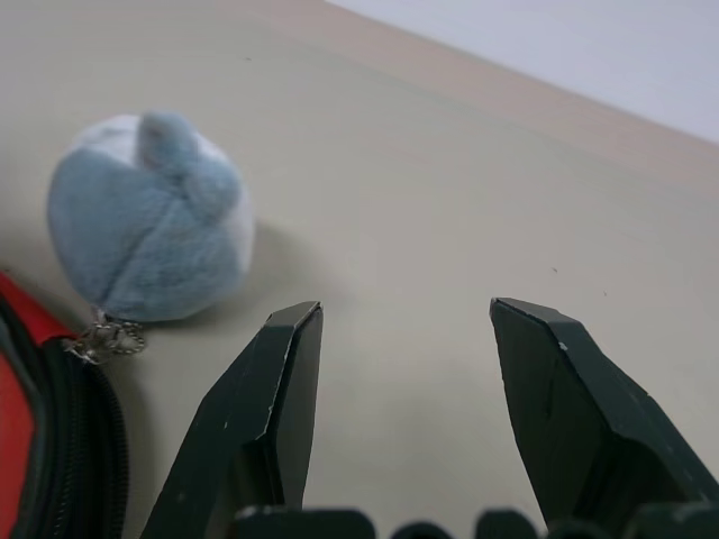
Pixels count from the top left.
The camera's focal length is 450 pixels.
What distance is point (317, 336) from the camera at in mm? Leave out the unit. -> 96
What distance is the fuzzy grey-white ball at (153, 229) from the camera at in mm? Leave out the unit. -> 139
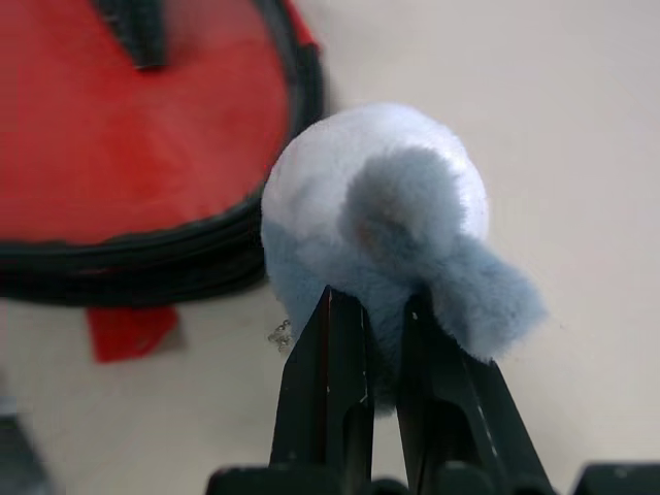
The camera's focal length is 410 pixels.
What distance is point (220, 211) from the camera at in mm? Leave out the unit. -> 150
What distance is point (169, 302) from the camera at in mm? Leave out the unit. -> 147
